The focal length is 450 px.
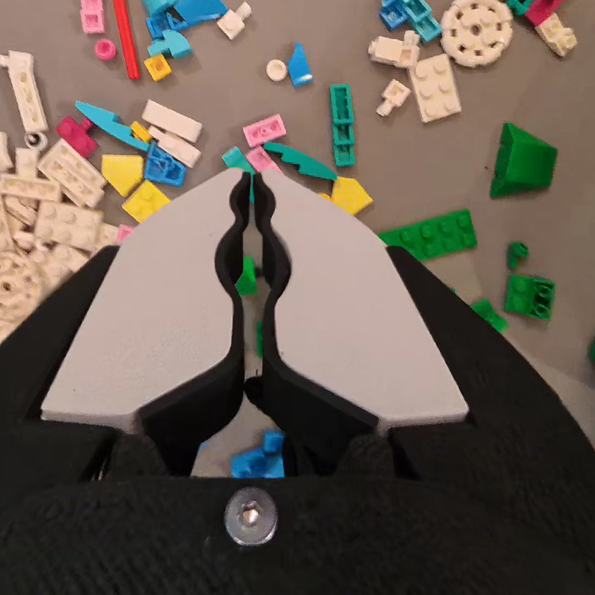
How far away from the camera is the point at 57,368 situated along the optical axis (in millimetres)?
71

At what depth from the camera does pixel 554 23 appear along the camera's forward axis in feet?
0.565

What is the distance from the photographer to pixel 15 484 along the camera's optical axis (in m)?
0.060

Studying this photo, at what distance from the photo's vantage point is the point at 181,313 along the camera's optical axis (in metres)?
0.080

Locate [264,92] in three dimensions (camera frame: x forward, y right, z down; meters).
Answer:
(0.173, -0.014, -0.086)

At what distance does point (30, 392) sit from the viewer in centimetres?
6.8

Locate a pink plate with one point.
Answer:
[264,130]

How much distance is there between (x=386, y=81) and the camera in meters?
0.177

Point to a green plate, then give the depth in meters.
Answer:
[431, 232], 0.195 meters

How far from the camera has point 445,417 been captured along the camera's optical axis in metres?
0.071

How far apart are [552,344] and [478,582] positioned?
0.640 ft

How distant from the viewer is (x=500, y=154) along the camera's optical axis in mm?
189

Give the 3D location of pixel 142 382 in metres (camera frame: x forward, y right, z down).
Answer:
(0.071, -0.024, 0.012)
